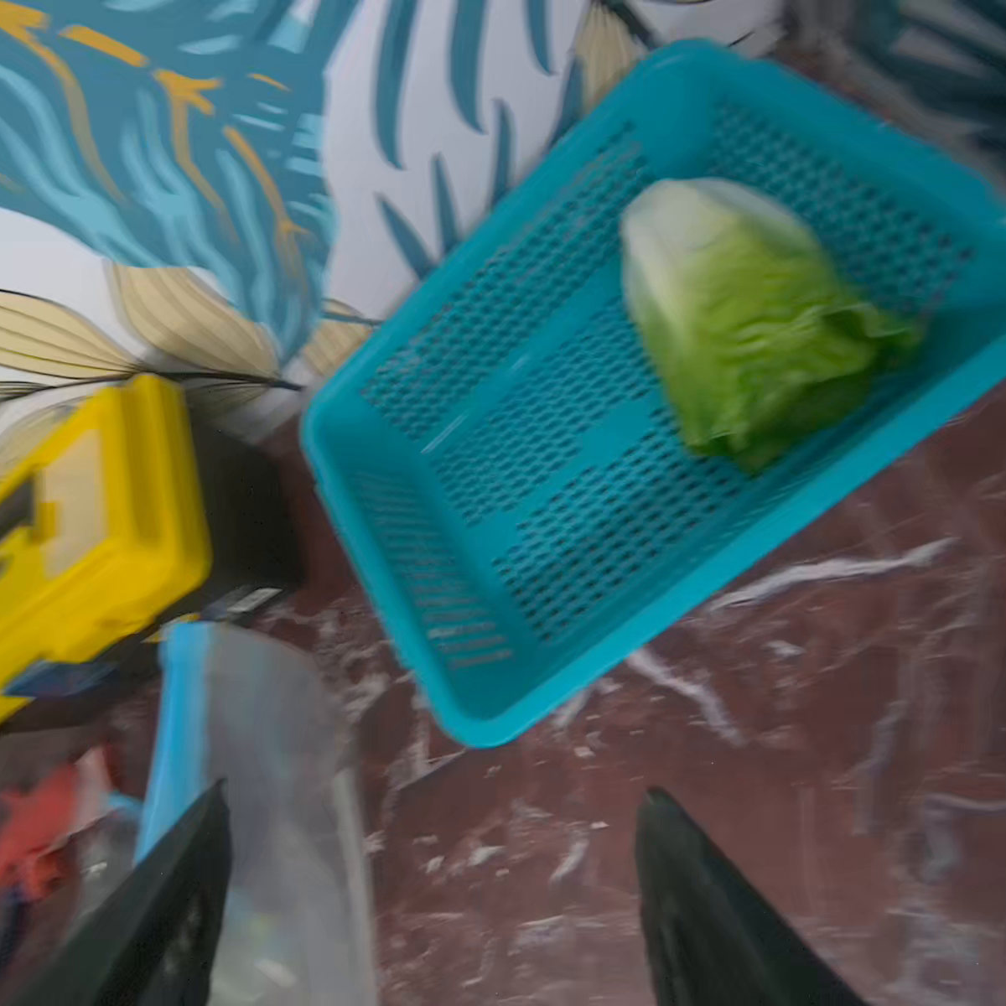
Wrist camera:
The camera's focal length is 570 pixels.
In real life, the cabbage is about 6.8 in long.
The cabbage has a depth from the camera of 11.3 in.
